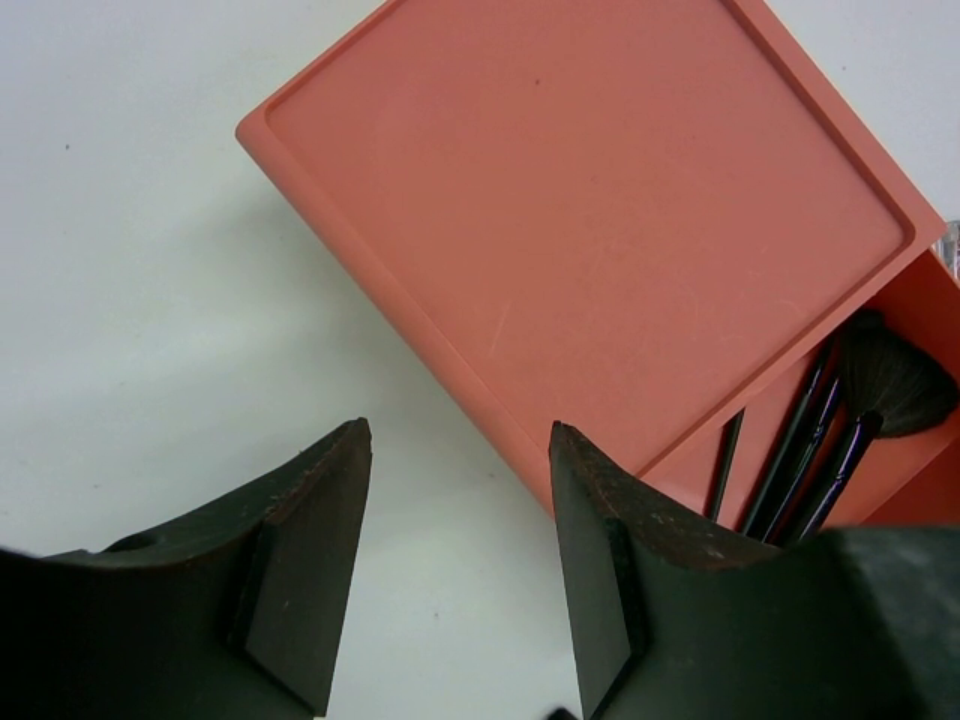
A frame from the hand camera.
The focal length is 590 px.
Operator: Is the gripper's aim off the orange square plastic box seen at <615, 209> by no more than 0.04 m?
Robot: no
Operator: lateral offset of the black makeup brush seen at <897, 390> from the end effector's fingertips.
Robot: 0.208 m right
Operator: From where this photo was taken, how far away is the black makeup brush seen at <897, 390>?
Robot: approximately 0.283 m
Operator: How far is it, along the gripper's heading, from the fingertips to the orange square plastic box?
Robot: approximately 0.102 m
